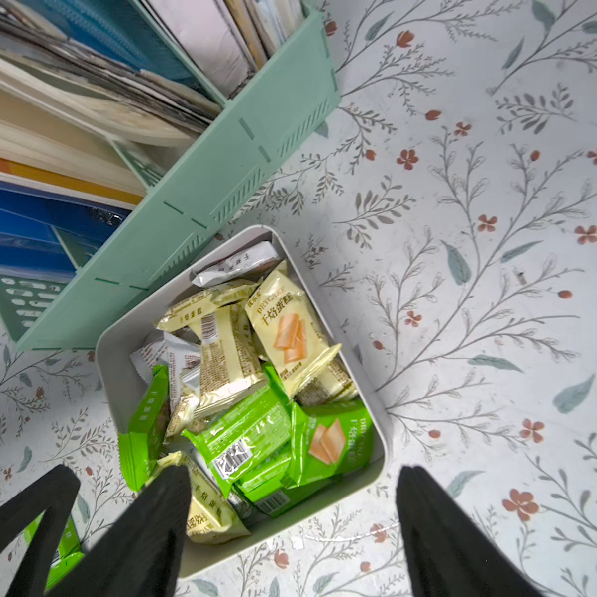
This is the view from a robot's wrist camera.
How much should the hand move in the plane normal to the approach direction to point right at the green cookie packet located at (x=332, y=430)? 0.023 meters to the right, 0.093 meters down
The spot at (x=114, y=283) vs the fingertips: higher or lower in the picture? higher
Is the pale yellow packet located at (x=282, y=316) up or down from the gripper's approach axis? down
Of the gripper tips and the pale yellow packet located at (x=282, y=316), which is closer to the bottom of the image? the gripper tips
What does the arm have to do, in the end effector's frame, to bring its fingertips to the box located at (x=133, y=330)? 0.147 meters to the left, 0.073 meters down, 0.188 meters forward
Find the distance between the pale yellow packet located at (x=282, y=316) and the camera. 0.245 meters
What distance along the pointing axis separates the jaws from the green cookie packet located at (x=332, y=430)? 0.103 meters
